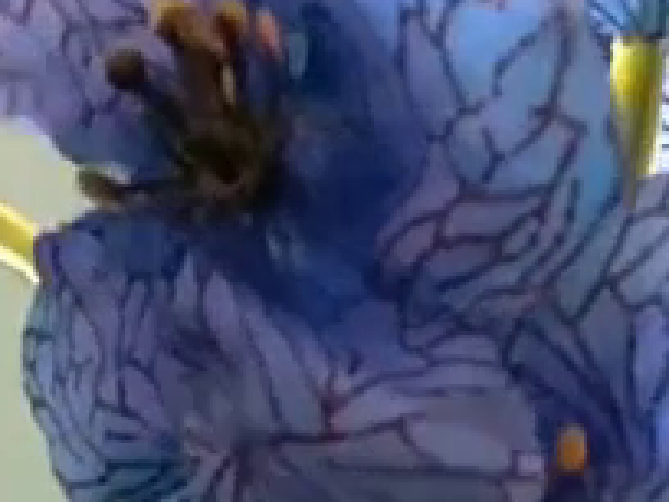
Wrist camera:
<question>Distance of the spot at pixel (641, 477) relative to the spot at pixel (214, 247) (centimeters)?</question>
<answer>3.3 cm</answer>
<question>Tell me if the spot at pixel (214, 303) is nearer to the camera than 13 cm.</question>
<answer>yes</answer>
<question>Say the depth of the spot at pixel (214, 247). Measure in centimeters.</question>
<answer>7.7 cm</answer>
